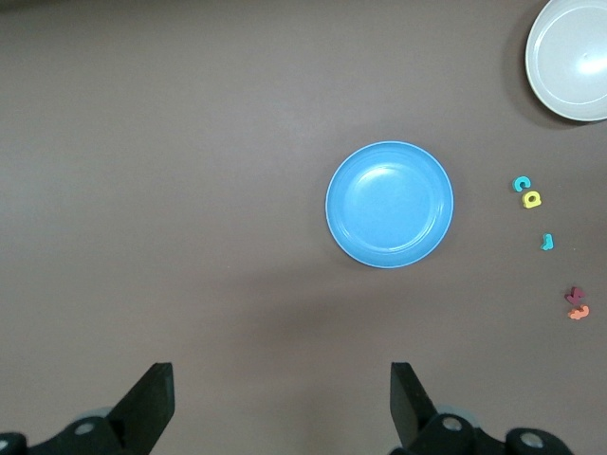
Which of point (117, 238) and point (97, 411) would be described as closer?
point (117, 238)

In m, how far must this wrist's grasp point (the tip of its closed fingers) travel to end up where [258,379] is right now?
0.521

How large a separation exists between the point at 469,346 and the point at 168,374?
594 millimetres

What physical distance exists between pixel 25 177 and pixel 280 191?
0.427 meters

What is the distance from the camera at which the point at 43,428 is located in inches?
26.39

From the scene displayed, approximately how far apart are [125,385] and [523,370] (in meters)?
0.695

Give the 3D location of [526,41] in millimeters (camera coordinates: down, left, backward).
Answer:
(-288, -333, -550)

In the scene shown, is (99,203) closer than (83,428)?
No

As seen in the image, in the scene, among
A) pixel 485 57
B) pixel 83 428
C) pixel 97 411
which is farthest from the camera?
pixel 97 411

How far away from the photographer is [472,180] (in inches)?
22.90

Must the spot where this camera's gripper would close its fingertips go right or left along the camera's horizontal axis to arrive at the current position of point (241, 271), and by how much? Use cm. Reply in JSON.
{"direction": "left", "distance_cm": 9.9}

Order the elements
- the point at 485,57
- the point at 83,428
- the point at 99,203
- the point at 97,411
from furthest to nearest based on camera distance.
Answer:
the point at 97,411, the point at 99,203, the point at 485,57, the point at 83,428

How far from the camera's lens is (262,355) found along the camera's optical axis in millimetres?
635

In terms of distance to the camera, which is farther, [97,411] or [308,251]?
[97,411]

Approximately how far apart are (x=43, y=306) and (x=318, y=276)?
0.484m

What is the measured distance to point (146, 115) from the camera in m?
0.585

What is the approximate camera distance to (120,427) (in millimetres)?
112

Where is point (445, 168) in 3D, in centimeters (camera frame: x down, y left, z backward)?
(-10.1, -22.0, -58.1)

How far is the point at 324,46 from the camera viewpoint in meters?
0.561

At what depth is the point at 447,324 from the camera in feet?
2.019

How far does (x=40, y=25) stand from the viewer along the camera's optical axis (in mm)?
571

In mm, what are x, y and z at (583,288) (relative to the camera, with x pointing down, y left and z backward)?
(94, -456, -599)

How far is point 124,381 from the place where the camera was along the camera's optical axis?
65.1 cm

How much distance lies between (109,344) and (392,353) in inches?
19.43

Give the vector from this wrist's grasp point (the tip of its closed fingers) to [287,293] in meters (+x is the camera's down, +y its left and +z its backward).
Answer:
(0.041, 0.021, -0.453)

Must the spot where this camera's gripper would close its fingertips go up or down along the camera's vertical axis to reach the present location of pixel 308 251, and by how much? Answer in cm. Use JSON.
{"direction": "up", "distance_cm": 2.9}

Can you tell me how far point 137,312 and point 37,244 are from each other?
206 millimetres
